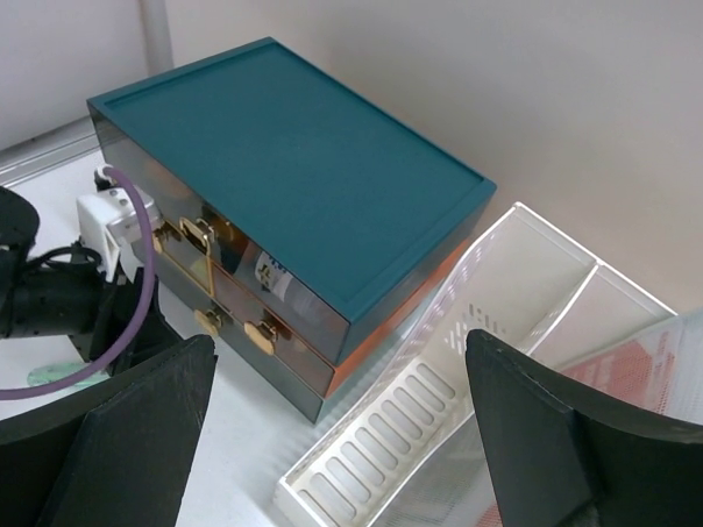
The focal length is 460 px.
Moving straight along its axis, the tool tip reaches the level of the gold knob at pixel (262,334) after 6.2in.
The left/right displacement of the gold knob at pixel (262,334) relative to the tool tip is 3.2in left.
